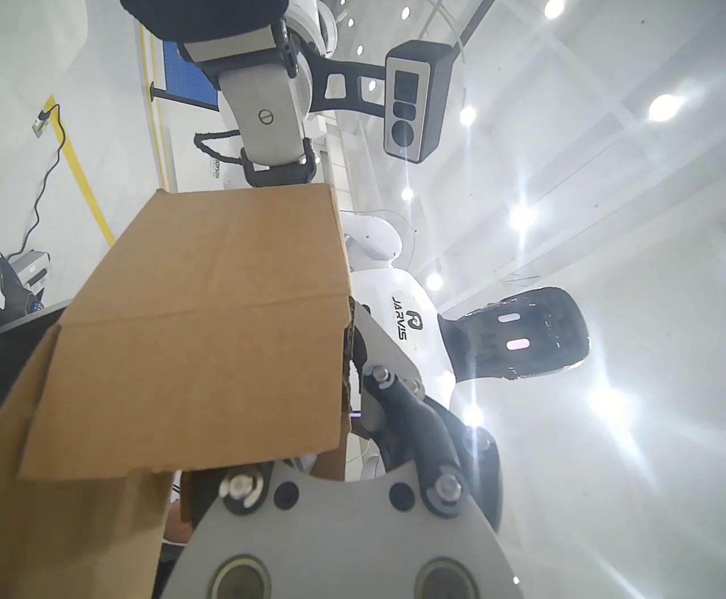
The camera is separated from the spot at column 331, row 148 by 6.24 m.
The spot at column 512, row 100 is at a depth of 4.07 m.
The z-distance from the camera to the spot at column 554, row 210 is 3.89 m.
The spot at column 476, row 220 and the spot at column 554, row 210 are 1.11 m apart.
